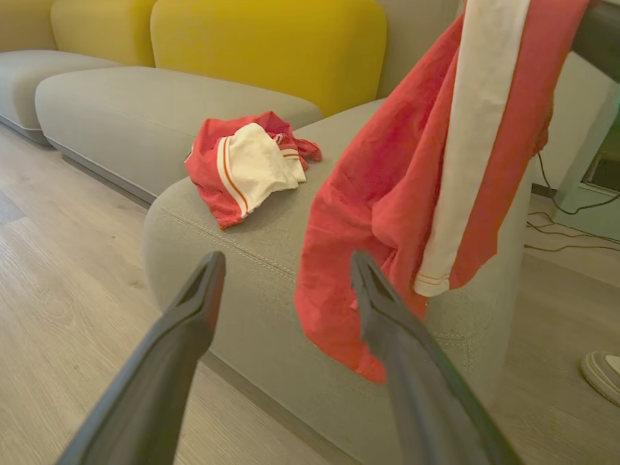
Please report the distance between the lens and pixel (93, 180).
Looks like 1236 millimetres.

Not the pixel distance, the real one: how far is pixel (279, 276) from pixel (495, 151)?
About 282 millimetres apart.

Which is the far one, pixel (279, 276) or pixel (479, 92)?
Pixel (279, 276) is further away.

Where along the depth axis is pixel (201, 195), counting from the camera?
It's 464 millimetres away.

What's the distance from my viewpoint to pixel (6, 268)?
Roughly 807 millimetres from the viewpoint.

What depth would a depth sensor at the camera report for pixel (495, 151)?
Somewhere near 175 millimetres.

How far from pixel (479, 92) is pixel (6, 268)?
About 1143 millimetres apart.

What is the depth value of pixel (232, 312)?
Its depth is about 446 millimetres.

